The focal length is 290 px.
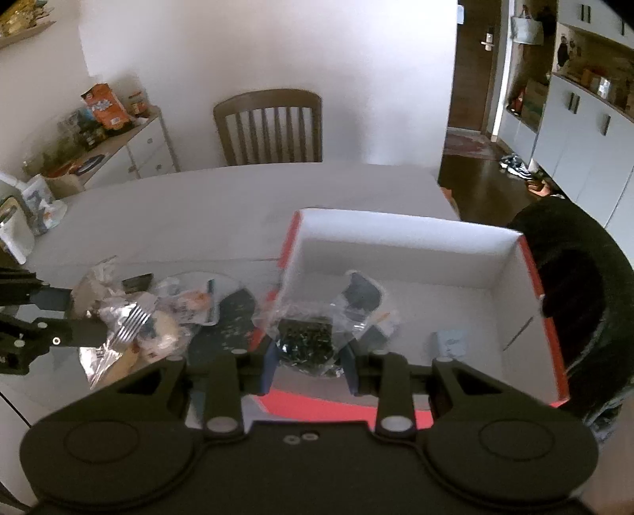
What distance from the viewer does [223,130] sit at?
43.68 inches

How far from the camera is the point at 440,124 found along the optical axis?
109.8 cm

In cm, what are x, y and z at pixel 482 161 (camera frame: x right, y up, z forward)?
(147.9, 95.0, 212.0)

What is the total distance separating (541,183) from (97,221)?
106.98 inches

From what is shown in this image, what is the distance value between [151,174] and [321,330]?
49.28 inches

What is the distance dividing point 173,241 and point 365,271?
0.335 meters

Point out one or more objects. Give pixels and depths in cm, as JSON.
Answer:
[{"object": "wooden chair", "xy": [270, 127], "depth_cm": 115.5}, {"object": "dark round mat", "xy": [234, 317], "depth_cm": 37.4}, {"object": "foil packet", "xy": [119, 329], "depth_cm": 16.3}, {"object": "white table", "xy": [198, 222], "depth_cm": 51.3}, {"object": "blue-white packet", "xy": [363, 295], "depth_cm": 32.0}, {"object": "small pale packet", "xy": [450, 343], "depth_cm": 28.8}]

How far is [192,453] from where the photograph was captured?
0.143 feet

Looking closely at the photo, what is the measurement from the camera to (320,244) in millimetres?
367

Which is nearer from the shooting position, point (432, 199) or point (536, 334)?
point (536, 334)

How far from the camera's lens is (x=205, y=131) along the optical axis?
3.855 feet

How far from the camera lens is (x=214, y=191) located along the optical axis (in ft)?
1.903

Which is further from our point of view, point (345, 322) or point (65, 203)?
point (65, 203)

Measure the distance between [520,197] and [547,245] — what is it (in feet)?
5.725

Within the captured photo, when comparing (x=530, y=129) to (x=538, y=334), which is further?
(x=530, y=129)

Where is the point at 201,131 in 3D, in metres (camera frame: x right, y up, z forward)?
(-0.505, 0.639, 1.176)

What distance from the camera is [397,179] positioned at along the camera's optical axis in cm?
56.4

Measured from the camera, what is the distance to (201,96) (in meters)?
1.046
